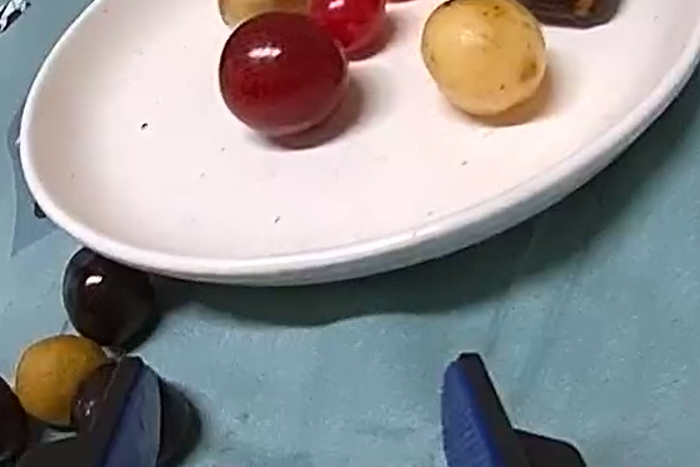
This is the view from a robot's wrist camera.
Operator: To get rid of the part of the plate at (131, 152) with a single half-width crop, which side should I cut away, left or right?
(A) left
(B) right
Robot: A
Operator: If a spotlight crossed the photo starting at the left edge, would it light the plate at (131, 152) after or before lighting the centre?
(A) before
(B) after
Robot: A
